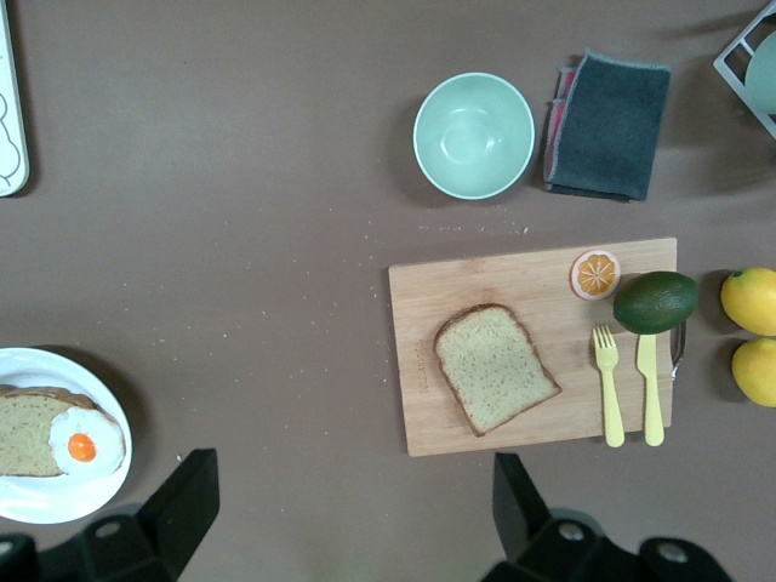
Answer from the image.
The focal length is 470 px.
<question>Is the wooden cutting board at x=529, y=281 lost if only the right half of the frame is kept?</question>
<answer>No</answer>
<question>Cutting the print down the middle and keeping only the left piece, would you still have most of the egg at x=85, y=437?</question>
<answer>Yes</answer>
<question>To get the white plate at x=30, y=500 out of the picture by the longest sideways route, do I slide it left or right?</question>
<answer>Right</answer>
